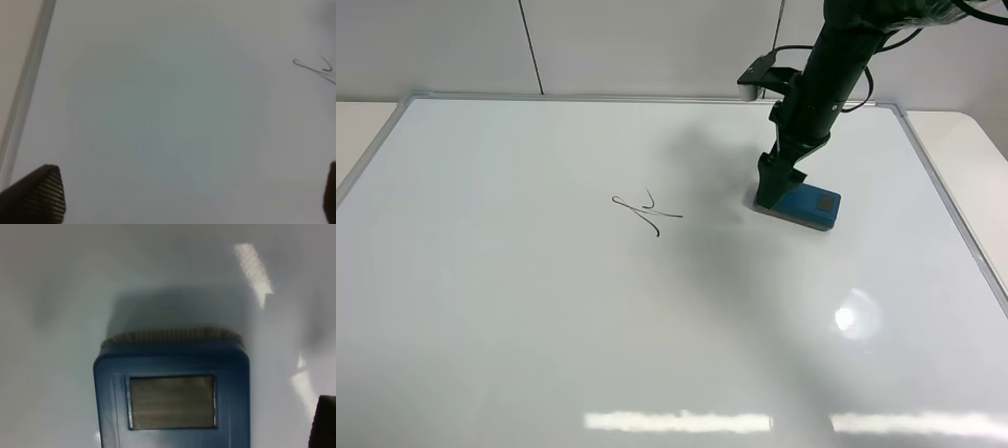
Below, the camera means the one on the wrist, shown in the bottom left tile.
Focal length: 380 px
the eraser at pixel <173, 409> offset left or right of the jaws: 0.9cm right.
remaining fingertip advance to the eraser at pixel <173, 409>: 2.0cm.
